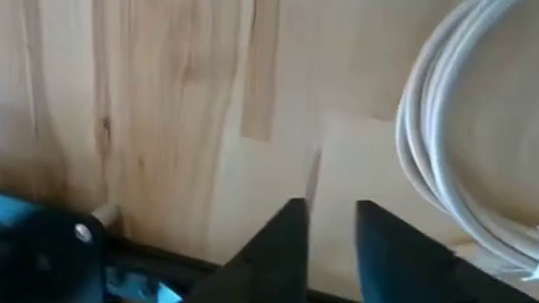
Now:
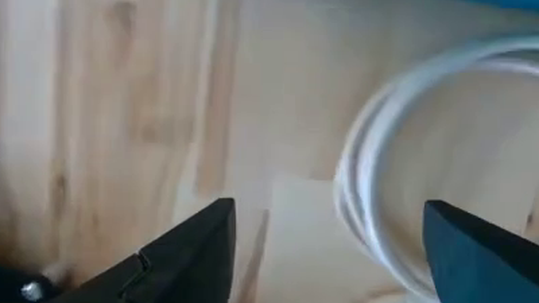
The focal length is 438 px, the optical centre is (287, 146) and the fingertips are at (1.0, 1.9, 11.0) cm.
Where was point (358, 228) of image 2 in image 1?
[423, 174]
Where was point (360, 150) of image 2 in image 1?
[426, 86]
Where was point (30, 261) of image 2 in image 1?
[82, 203]
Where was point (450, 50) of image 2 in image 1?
out of view
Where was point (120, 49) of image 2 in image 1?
out of view
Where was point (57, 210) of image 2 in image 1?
[103, 153]
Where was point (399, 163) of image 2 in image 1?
[473, 99]
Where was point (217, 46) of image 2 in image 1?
out of view
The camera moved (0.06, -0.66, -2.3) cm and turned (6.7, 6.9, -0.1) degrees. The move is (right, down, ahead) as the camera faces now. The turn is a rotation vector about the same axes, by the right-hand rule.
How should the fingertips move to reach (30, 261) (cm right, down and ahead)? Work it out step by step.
In image 1: (82, 203)
Lens distortion: small
With the camera's turn undone = (82, 203) rotated by (-6.7, -6.9, 0.1) degrees = (7, 262)
Shift in x = 7 - 30 = -23 px
Pixels from centre = 7 - 287 = -280 px
Depth = (focal length * move right - pixels from centre * move ahead) / shift = (438 * 0.06 - (-280) * (-2.3)) / (-23) = (26.28 - 644) / (-23) = -617.72 / (-23) = 26.9 cm
Right of the camera ~ -15.9 cm
Down from the camera ~ 7.2 cm
From the fingertips = (right, down, depth) - fingertips = (-15.9, 7.2, 26.9) - (1.0, 1.9, 11.0) = (-16.9, 5.3, 15.9) cm
If I closed now, would that point be between the fingertips? no
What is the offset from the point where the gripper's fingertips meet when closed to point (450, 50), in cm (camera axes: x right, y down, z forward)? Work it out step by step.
In image 1: out of view, so can't triangulate
Depth ~ 20.5 cm
Right of the camera = (x - centre x) * depth / focal length = (450 - 287) * 20.5 / 438 = 7.6 cm
Down from the camera = (y - centre y) * depth / focal length = (50 - 146) * 20.5 / 438 = -4.5 cm
From the fingertips = (right, down, depth) - fingertips = (7.6, -4.5, 20.5) - (1.0, 1.9, 11.0) = (6.6, -6.4, 9.5) cm
If I closed now, would that point be between the fingertips? no
